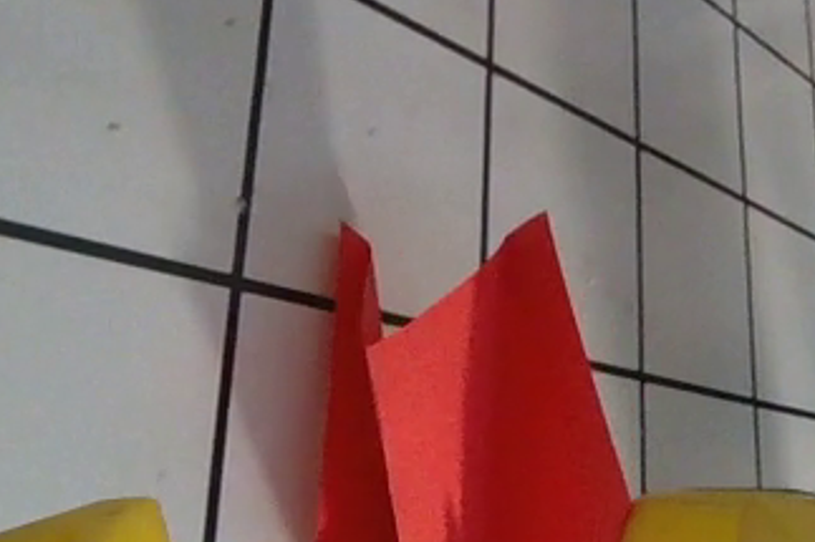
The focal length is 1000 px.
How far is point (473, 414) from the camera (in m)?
0.267
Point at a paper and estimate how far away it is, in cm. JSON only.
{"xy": [475, 502], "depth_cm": 26.7}
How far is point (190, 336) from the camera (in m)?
0.251
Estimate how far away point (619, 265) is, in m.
0.405
